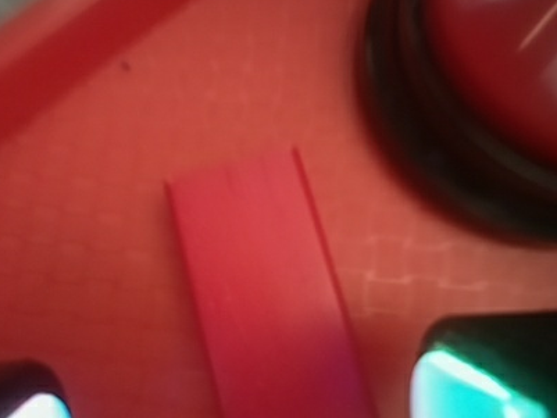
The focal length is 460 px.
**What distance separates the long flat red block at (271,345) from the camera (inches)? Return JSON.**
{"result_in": 3}

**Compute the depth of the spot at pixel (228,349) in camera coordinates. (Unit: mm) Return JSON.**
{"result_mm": 87}

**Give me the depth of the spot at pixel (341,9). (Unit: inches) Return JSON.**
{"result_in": 5}

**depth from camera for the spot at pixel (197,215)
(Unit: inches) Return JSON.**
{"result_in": 4}

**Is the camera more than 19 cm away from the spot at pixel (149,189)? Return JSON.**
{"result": false}

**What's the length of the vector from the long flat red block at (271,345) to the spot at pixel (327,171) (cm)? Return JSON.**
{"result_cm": 4}

